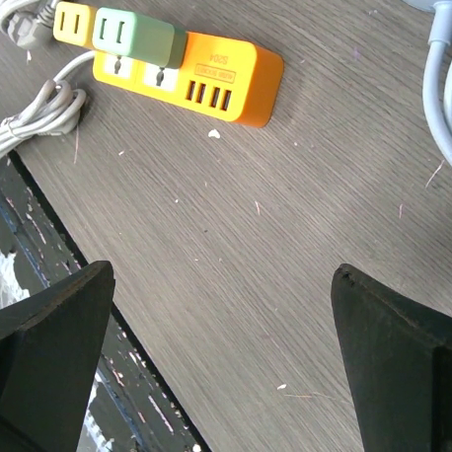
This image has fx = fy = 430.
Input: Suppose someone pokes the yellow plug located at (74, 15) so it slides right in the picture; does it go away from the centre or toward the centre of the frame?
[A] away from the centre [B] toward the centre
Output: B
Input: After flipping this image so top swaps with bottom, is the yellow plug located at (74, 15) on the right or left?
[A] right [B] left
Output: B
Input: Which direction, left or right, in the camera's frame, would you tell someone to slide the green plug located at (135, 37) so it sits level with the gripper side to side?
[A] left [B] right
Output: B
